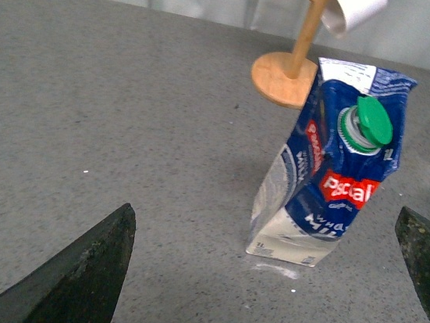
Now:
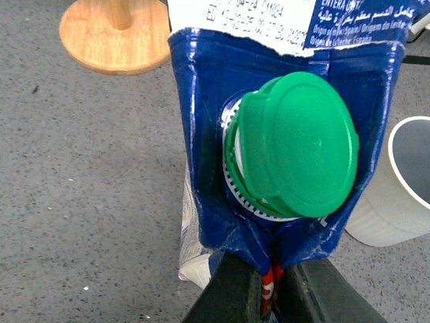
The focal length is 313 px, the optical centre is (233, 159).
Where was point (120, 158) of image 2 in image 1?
hidden
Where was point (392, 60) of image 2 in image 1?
moved
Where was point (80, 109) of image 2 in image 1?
[264, 124]
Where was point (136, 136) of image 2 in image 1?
hidden
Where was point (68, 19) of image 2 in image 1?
[258, 66]
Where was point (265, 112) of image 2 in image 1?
moved
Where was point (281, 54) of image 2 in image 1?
moved
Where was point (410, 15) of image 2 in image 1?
moved
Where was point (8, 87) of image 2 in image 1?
[221, 102]
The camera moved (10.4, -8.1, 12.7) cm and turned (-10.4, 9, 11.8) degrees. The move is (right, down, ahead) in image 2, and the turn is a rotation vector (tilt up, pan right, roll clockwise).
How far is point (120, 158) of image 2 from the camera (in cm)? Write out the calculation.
Match in image 1: hidden, so can't triangulate
Estimated depth: about 28.1 cm
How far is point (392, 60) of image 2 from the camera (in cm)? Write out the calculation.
Match in image 1: it moved, so can't triangulate
Estimated depth: about 7.3 cm
